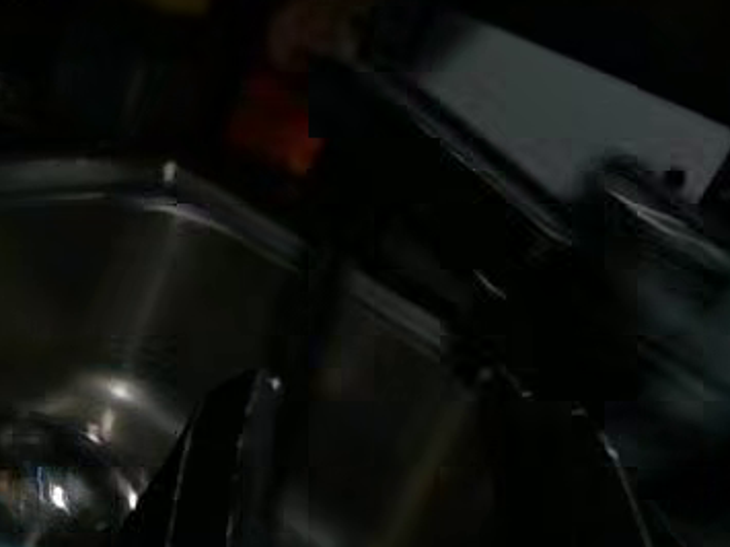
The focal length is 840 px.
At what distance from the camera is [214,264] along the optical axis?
0.629m

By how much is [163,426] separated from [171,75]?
0.274m

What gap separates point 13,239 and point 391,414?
0.932 feet

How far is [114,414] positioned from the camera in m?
0.622

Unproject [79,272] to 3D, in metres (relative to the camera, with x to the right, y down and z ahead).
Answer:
(-0.203, -0.001, 0.586)

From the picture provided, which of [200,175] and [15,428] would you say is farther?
[200,175]

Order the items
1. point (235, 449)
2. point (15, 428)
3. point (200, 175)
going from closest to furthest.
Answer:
point (235, 449) → point (15, 428) → point (200, 175)

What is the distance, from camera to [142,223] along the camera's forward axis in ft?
2.006

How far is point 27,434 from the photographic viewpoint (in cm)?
50.2

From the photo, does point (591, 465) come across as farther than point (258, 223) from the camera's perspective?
No

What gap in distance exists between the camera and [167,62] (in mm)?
645

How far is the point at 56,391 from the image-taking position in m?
0.608

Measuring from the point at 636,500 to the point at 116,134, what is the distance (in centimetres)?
61.6

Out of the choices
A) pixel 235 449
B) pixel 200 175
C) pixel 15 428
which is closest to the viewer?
pixel 235 449

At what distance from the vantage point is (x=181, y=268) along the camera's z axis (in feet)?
2.067

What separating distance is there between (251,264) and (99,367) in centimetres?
14.1

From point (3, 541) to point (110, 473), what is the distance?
79 millimetres

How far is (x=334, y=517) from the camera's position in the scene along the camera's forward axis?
2.019ft

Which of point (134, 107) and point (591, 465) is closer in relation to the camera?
point (591, 465)

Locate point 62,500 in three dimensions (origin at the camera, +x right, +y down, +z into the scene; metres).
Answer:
(-0.186, 0.140, 0.503)

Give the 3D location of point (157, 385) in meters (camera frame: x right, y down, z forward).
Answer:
(-0.161, 0.087, 0.643)

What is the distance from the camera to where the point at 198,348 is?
637 mm

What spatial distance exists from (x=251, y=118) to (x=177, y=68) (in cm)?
7.8
